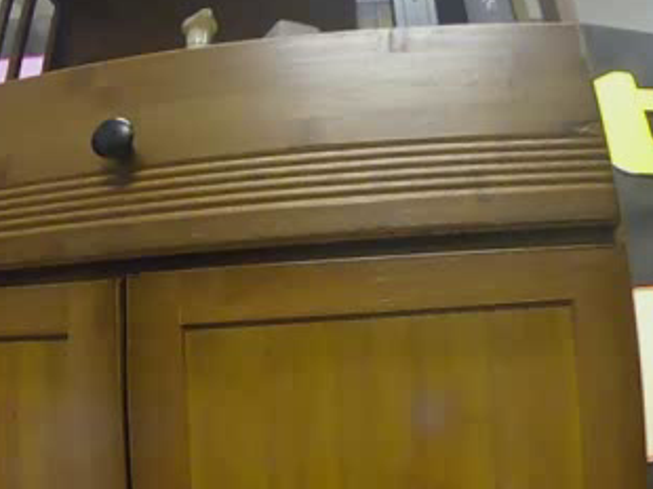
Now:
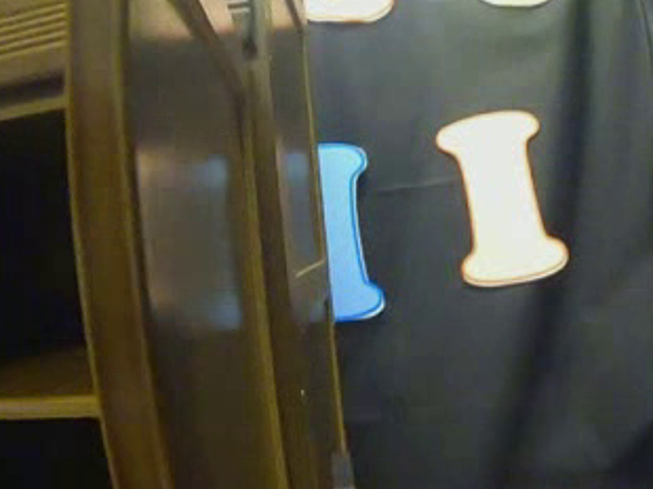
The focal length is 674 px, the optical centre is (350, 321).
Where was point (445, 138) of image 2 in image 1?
hidden
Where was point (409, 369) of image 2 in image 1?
out of view
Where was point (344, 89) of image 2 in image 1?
hidden
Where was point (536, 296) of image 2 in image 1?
out of view
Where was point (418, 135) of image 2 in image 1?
hidden
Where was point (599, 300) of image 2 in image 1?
out of view
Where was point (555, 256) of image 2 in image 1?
out of view
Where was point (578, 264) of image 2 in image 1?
out of view
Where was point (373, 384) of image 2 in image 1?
out of view
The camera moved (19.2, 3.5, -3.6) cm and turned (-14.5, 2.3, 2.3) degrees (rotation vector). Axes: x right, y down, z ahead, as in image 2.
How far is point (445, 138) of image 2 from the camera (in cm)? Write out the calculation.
Same point in image 1: hidden, so can't triangulate
Depth: about 111.5 cm
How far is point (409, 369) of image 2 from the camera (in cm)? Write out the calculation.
Same point in image 1: out of view, so can't triangulate
Depth: about 113.8 cm
